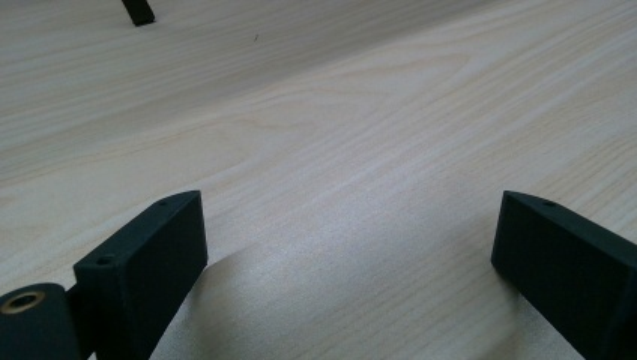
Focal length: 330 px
camera range to the surface at column 598, row 149:
182 mm.
how much farther the surface at column 9, row 240 is than the surface at column 517, row 236:
65 mm.
less depth (the surface at column 473, row 239 vs the surface at column 3, row 182):
The surface at column 473, row 239.
viewer distance to the surface at column 437, row 122:
203 mm.
the surface at column 293, row 188 depth (from camera):
173 mm.
